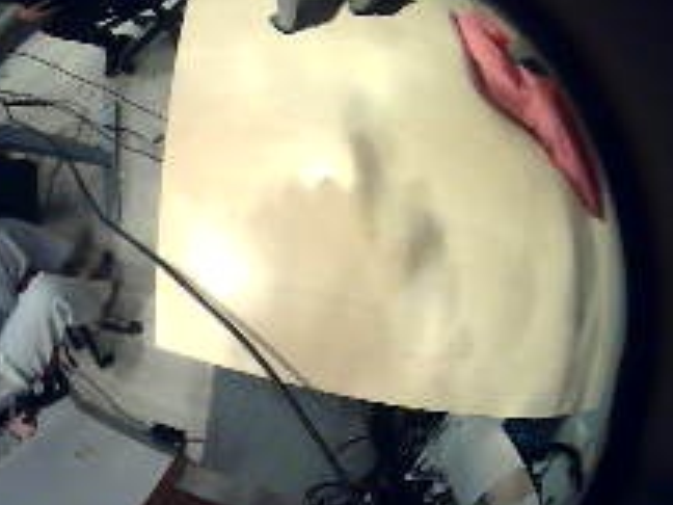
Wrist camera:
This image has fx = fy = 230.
[request] Can you tell me which is farther away, the spot at pixel (263, 116) or the spot at pixel (147, 381)? Format: JSON
[reply] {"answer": "spot at pixel (147, 381)"}
[request] please estimate depth for the spot at pixel (57, 472)
Answer in millimeters. Format: JSON
[reply] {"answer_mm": 208}
[request] From the camera, how far is the spot at pixel (381, 219)? Answer in millimeters. Format: JSON
[reply] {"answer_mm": 201}
[request] Between the spot at pixel (338, 494) and the spot at pixel (107, 194), which is nearer the lens? Format: JSON
[reply] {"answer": "spot at pixel (338, 494)"}
[request] Quick one: depth of the spot at pixel (42, 475)? Answer in millimeters. Format: JSON
[reply] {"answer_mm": 114}
[request] what is distance between the spot at pixel (263, 116) and the spot at pixel (338, 494)
Answer in millimeters. Format: JSON
[reply] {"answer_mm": 682}
[request] In the actual world, the spot at pixel (381, 219) is how far from the spot at pixel (42, 475)? Answer in millimeters. Format: JSON
[reply] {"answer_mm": 1789}
